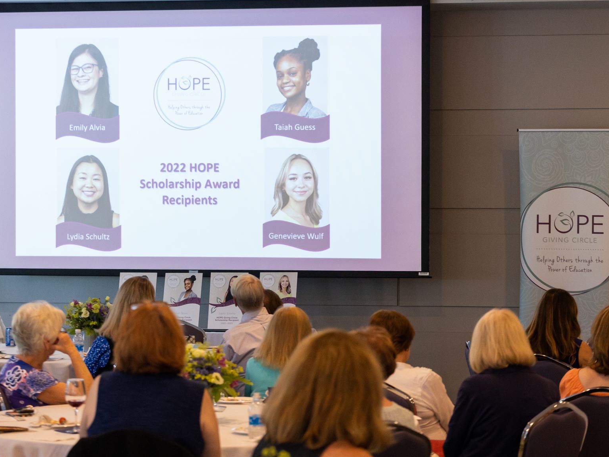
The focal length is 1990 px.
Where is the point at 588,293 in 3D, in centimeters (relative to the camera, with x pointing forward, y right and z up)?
(1673, 239, -55)

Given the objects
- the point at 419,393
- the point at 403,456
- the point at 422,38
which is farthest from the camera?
the point at 422,38

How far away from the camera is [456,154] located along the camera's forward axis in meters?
17.7

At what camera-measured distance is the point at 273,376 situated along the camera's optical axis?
9636 mm

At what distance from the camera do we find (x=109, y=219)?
18.1m

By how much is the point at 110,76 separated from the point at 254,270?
2187 mm

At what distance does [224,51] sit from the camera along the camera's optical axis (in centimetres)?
1773

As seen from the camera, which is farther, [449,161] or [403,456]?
[449,161]

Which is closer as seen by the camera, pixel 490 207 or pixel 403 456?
pixel 403 456

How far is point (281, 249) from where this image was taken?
57.9 feet

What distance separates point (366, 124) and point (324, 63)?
25.8 inches

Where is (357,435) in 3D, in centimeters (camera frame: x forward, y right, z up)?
(485, 13, -51)

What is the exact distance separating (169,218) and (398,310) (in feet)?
7.25

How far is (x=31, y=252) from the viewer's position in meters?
18.3

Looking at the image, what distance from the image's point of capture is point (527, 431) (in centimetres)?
710

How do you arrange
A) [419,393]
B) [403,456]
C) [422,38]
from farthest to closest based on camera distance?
[422,38], [419,393], [403,456]

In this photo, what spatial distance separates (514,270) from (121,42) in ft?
13.3

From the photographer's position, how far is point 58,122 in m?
18.1

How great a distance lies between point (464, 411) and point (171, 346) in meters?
1.46

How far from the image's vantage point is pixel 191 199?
17.9m

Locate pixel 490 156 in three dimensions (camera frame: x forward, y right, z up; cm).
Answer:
(1767, 165, 64)

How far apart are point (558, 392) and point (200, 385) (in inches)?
96.2
